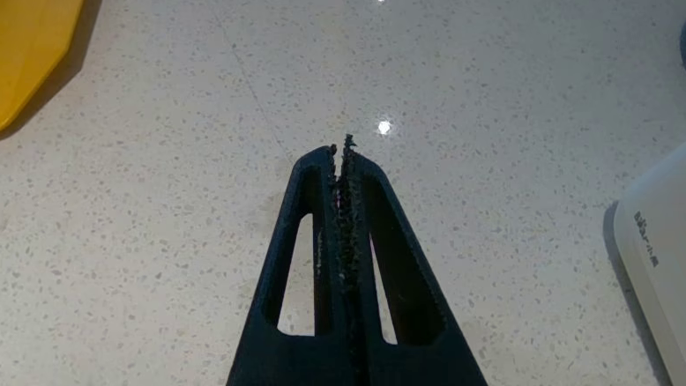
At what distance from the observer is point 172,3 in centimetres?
42.4

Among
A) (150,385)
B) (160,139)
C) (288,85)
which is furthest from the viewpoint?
(288,85)

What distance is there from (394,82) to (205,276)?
0.664 feet

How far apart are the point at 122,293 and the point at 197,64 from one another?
0.569 feet

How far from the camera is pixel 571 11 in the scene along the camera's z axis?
1.617 feet

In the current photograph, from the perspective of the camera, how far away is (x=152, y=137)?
1.209ft

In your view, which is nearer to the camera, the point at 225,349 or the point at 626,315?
the point at 225,349

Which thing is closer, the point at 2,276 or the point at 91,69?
the point at 2,276

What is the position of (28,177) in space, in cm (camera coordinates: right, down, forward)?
(-20.0, -1.0, 34.0)

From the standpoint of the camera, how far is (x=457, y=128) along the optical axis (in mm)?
420

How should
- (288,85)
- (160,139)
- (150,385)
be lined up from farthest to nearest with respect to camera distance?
(288,85) → (160,139) → (150,385)

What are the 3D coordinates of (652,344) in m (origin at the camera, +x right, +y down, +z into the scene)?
(0.188, 0.093, 0.367)

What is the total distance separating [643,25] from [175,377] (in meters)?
0.46

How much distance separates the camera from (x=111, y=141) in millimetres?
361

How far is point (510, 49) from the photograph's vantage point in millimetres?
463

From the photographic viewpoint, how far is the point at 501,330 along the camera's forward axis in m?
0.35

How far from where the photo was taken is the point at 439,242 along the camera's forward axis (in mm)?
376

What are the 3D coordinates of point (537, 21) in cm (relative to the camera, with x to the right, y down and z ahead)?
(15.7, -14.0, 48.2)

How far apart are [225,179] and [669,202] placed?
0.26 metres

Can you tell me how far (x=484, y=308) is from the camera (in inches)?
14.17

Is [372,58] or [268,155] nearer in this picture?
[268,155]

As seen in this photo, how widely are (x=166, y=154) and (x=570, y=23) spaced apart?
0.34m

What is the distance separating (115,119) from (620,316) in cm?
35.0
